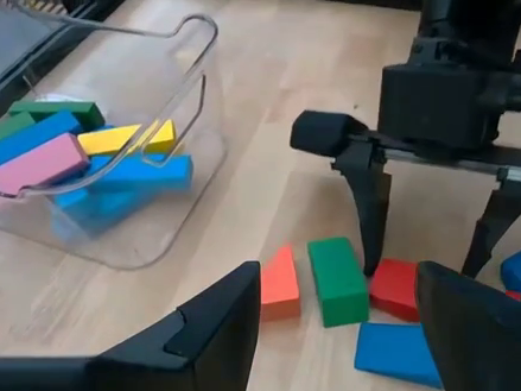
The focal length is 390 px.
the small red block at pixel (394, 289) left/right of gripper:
Right
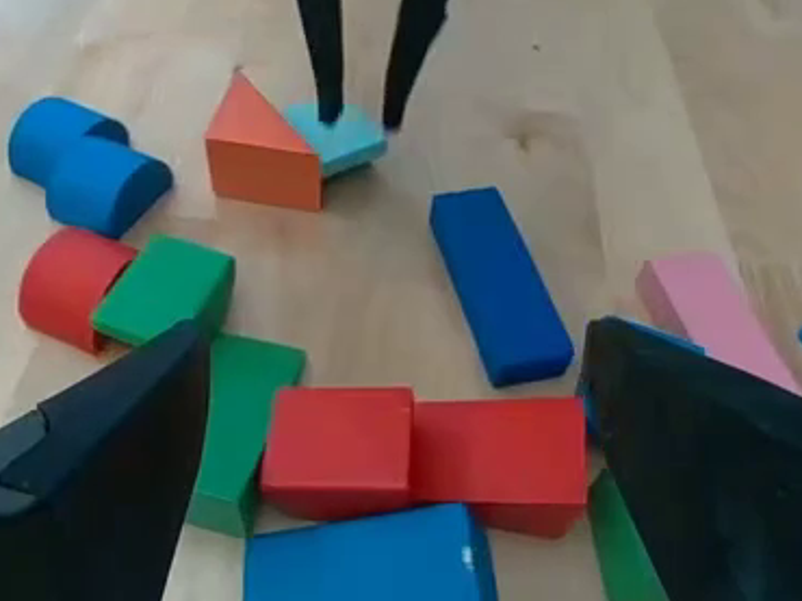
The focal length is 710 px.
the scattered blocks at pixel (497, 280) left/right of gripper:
Right
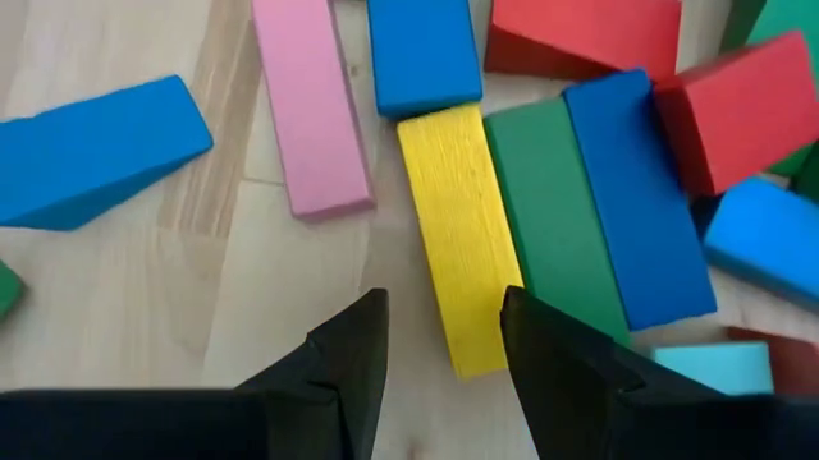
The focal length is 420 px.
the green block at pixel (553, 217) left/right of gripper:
Right
